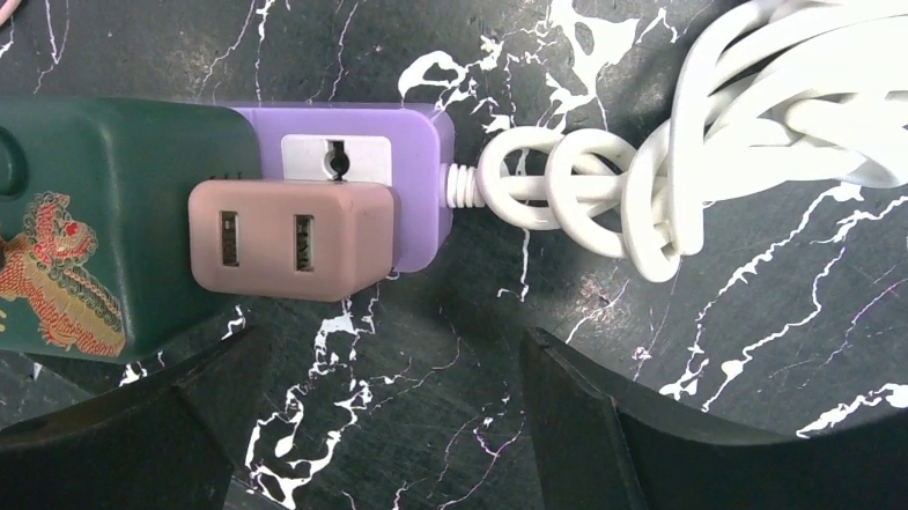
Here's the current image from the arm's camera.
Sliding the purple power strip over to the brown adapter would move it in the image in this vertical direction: down.
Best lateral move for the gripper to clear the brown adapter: right.
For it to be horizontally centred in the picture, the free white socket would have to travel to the right.
